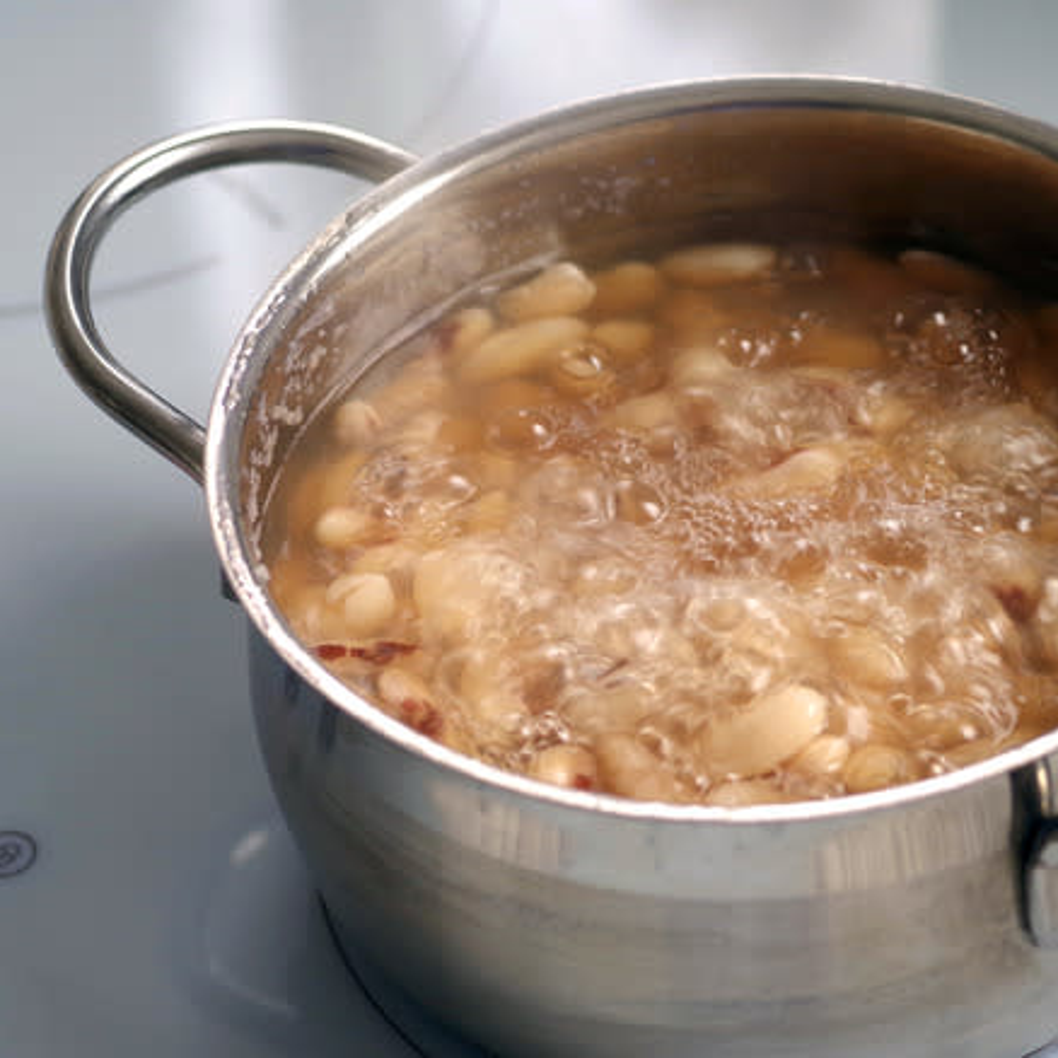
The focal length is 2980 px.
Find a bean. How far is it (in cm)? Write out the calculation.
Position in the image: (520, 349)
Endpoints: (460, 373), (588, 324)
Span in the image = sqrt((588 - 460)^2 + (373 - 324)^2) = 137 px
Real span: about 2.3 cm
Distance from the camera = focal length * real span / span in the image = 2980 * 2.3 / 137 = 50.0 cm
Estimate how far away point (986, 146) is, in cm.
48.3
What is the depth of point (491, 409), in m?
0.487
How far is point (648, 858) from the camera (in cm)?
37.9
